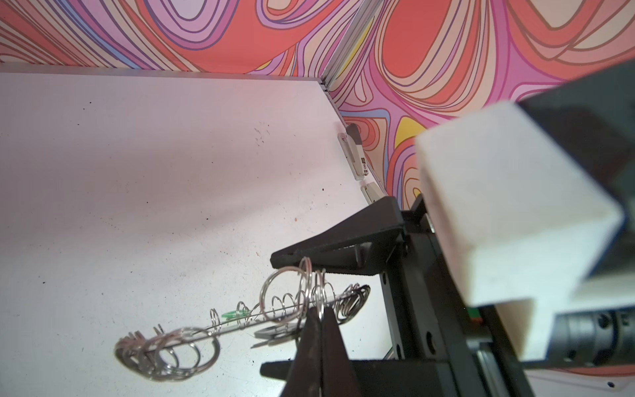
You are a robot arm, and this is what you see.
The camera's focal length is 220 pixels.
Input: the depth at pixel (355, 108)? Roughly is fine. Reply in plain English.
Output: 78 cm from the camera.
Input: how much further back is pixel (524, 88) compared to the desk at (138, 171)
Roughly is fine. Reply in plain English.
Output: 7 cm farther.
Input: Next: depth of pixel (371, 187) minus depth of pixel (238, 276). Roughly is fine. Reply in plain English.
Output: 23 cm farther.
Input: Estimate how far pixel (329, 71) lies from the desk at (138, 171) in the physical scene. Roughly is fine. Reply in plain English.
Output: Best guess: 66 cm.
